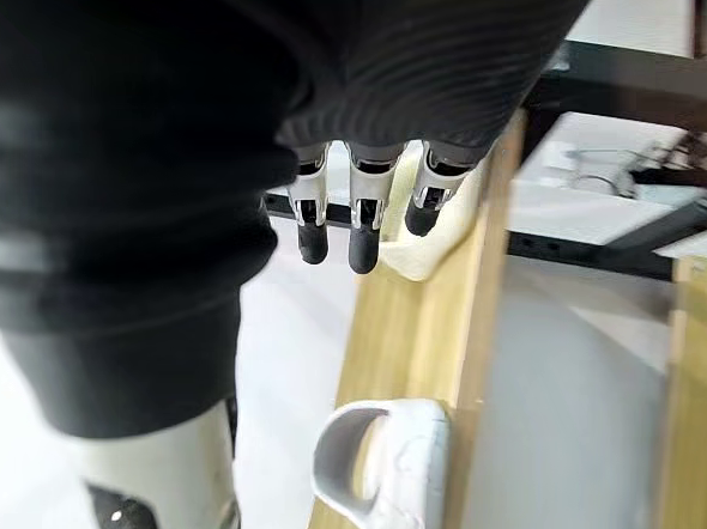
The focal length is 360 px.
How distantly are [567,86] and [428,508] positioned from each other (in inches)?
9.44

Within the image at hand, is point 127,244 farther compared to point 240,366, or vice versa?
point 240,366

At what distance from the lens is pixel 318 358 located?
47.5 centimetres

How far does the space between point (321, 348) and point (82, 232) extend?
1.481ft

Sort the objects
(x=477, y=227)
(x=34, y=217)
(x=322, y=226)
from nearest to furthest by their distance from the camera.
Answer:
(x=34, y=217) < (x=322, y=226) < (x=477, y=227)

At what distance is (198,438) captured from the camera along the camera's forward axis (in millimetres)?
60

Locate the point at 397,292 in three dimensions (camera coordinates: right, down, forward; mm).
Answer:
(51, 33, 417)

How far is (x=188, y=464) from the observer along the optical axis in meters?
0.060

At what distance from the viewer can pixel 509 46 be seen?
0.059 metres

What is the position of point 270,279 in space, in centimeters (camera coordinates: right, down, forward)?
(-11.7, 2.2, 50.2)

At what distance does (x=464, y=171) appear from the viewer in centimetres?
12.5

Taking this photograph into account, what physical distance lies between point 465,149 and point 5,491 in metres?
0.692

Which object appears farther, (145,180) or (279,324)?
(279,324)

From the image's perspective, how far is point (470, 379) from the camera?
0.675 feet

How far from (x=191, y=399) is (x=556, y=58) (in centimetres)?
25.0

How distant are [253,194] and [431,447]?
173 millimetres

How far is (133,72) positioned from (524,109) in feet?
0.788

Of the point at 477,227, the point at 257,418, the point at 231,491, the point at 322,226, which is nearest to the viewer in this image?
the point at 231,491

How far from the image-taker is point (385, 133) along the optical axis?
0.254ft

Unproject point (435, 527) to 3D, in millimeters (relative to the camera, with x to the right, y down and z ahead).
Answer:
(40, 130, 173)

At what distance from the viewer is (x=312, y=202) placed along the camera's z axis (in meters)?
0.143

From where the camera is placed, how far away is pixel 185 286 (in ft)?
0.163
